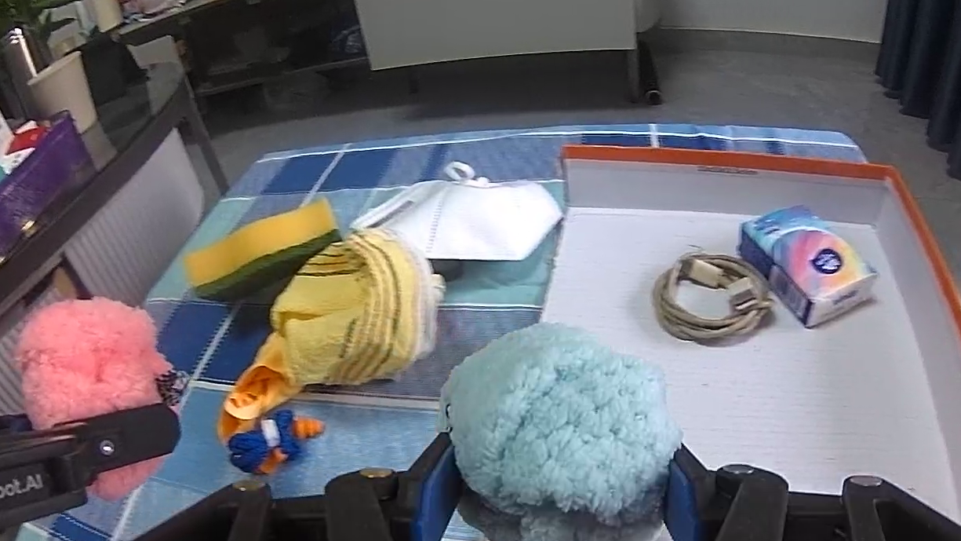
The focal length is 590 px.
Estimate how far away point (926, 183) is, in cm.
105.5
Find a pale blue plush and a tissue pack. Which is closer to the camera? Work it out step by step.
Pale blue plush: at (567, 436), depth ≈ 10.7 cm
Tissue pack: at (806, 263), depth ≈ 30.8 cm
Compare the depths: 10.7 < 30.8
Answer: pale blue plush
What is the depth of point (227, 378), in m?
0.326
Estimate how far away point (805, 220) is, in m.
0.334
